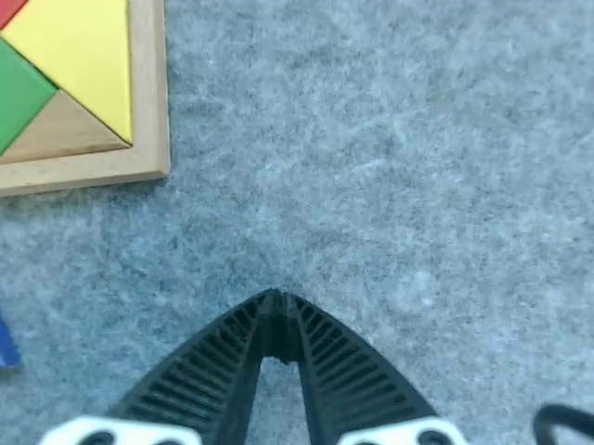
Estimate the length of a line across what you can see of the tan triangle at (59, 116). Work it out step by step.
True size ≈ 2.4 cm
Edges: (56, 91), (65, 156)
Apparent size = sqrt((65 - 56)^2 + (156 - 91)^2) = 66 px
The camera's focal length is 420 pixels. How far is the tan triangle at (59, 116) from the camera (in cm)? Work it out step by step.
Distance from the camera = focal length * true size / apparent size = 420 * 2.4 / 66 = 15.3 cm
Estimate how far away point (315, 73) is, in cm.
14.8
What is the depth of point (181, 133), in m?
0.150
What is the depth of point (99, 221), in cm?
14.8
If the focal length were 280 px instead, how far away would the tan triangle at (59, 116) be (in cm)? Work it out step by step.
Distance from the camera = focal length * true size / apparent size = 280 * 2.4 / 66 = 10.2 cm
